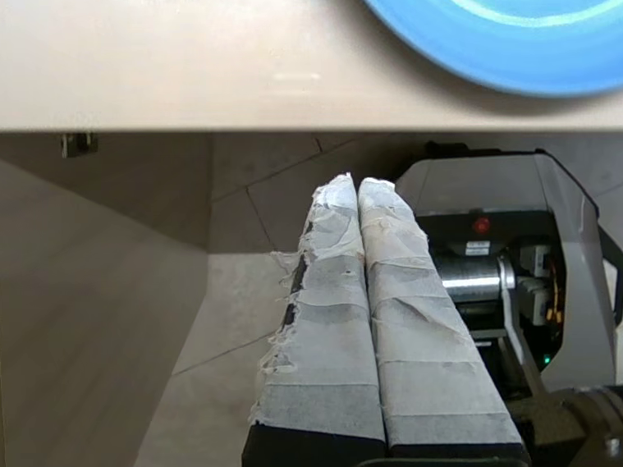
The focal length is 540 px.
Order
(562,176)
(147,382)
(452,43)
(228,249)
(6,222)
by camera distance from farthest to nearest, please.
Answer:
(228,249) > (562,176) > (147,382) > (6,222) > (452,43)

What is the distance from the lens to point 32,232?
1.028 ft

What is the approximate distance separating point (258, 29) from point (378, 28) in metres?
0.049

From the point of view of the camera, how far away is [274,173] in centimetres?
113.5

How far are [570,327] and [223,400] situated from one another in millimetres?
779

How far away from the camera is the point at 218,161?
1.121 meters

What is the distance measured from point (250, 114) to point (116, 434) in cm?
42.9

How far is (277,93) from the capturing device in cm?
22.2

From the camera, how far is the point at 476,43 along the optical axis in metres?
0.205

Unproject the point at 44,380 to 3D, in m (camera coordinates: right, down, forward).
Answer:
(-0.175, 0.097, 0.347)

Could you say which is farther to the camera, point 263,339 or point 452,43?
point 263,339

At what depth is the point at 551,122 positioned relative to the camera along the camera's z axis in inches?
9.06

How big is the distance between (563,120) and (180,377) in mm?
1158

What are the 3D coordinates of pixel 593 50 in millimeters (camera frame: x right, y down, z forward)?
(111, -72, 208)

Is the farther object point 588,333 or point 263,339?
point 263,339

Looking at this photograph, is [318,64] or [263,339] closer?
[318,64]

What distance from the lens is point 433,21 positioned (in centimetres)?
20.3

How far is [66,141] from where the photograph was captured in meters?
0.349

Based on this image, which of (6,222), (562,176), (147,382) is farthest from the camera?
(562,176)

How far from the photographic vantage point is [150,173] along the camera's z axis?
1.933 ft

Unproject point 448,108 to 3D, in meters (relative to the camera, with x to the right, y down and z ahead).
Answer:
(0.058, -0.053, 0.226)

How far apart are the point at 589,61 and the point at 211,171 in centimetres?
94.3

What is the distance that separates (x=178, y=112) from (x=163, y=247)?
1.594 feet
